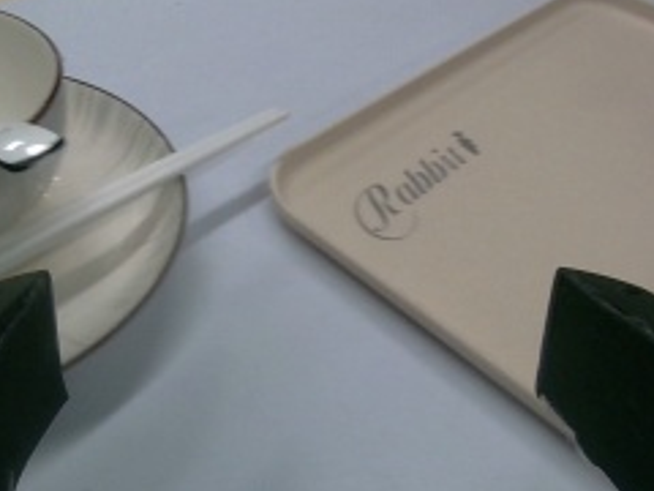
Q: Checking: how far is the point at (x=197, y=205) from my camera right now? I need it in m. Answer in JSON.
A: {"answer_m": 0.265}
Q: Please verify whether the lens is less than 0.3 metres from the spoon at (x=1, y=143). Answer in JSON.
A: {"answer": true}
